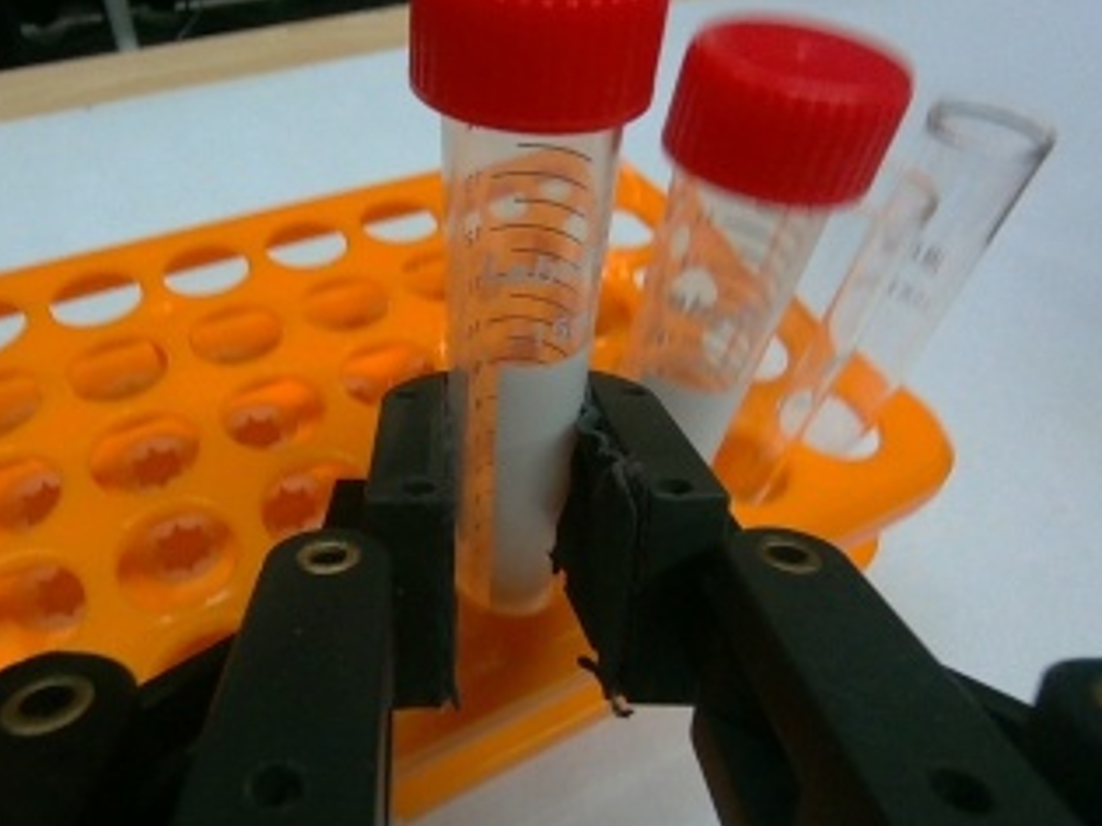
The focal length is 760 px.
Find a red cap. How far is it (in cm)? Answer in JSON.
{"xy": [792, 92], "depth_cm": 6.4}
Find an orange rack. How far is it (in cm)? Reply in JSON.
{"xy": [22, 453], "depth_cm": 12.9}
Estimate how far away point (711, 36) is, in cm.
7.0
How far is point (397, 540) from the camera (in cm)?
7.2
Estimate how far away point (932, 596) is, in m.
0.169
